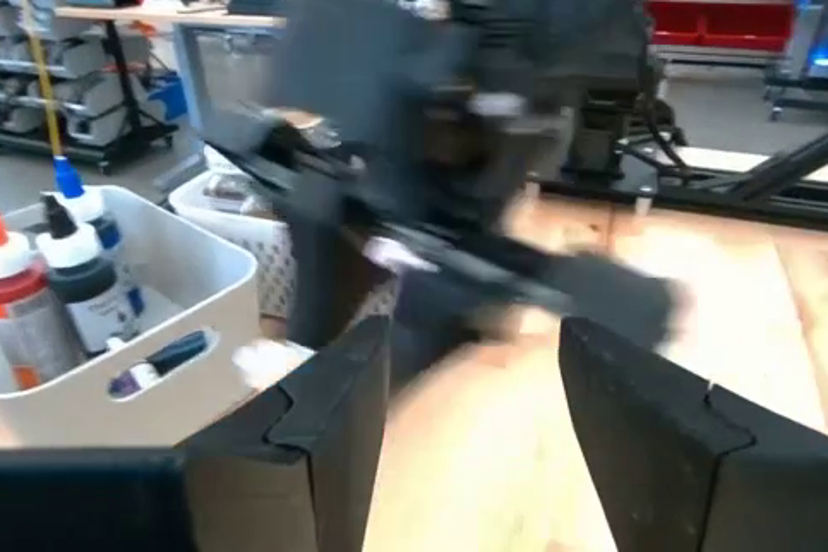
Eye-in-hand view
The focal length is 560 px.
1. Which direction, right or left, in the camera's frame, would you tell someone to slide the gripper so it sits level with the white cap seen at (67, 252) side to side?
Left
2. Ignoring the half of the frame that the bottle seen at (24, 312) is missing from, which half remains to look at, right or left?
Left
